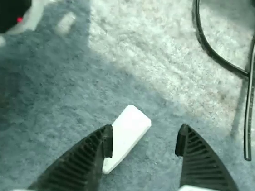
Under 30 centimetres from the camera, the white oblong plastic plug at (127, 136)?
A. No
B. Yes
B. Yes
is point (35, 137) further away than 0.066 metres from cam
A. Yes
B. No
A. Yes
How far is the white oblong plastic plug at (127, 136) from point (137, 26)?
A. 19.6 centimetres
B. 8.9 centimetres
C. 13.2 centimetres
B. 8.9 centimetres
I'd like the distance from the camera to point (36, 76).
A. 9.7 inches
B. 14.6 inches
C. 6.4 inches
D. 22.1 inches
C. 6.4 inches
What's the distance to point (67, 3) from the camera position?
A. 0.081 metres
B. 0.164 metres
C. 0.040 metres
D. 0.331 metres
B. 0.164 metres
